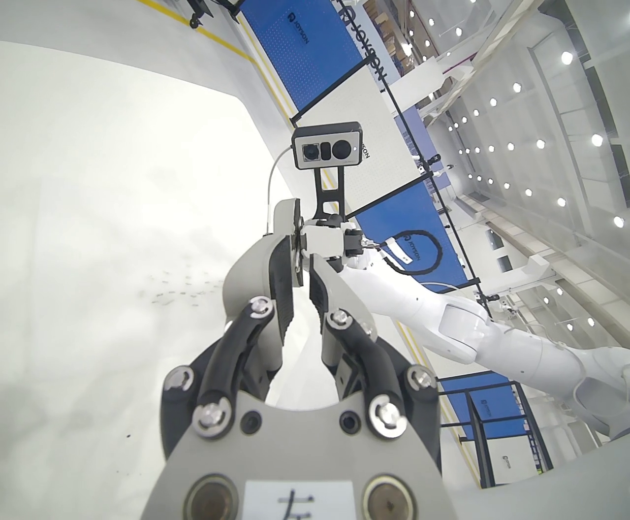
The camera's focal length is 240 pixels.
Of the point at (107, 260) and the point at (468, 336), the point at (468, 336) is higher.
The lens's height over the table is 29.5 centimetres.
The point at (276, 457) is 24.9 centimetres above the table.
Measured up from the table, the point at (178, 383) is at 21.9 centimetres.
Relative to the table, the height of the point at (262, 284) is 22.8 centimetres.
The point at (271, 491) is 25.0 centimetres above the table.
